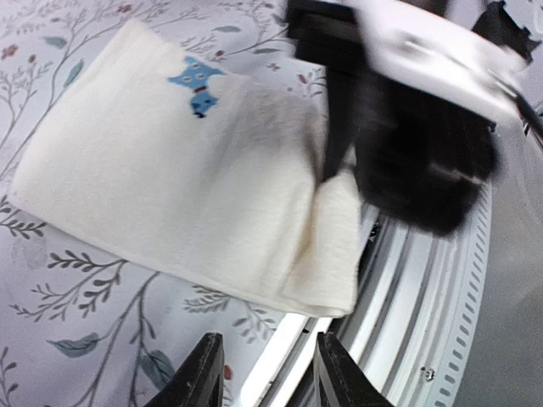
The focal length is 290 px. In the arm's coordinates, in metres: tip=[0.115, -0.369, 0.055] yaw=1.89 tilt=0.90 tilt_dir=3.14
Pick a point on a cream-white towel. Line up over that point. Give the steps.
Cream-white towel: pixel (180, 165)
Spot straight below the gripper: (233, 335)
Gap right in the picture ~ -0.035 m
Gap up in the picture ~ 0.091 m
Picture right, in the arm's axes = (cos(yaw), sin(yaw)) = (cos(1.89), sin(1.89)) = (-0.314, 0.949)
Picture up, in the arm's axes = (-sin(yaw), cos(yaw)) = (-0.949, -0.314)
Move = gap right * picture right + gap up * picture up = -0.035 * (-0.314, 0.949) + 0.091 * (-0.949, -0.314) = (-0.075, -0.062) m
New position = tip + move = (0.115, -0.369) + (-0.075, -0.062) = (0.040, -0.431) m
Length of the move = sqrt((-0.075)**2 + (-0.062)**2) = 0.097 m
Lined up before the move (within 0.02 m)? 0.097 >= 0.02, so no
